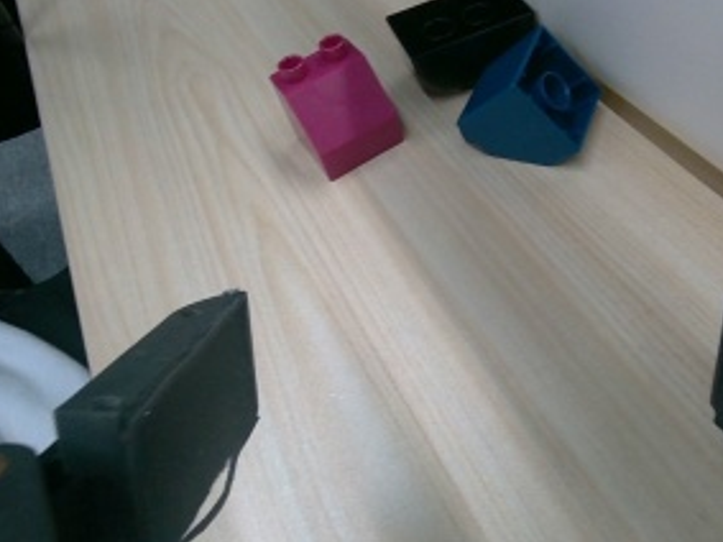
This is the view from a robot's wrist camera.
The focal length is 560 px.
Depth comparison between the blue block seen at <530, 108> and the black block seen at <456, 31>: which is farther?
The black block.
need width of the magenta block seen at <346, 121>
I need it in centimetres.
3.3 cm.
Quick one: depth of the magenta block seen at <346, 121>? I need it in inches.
7.5 in.
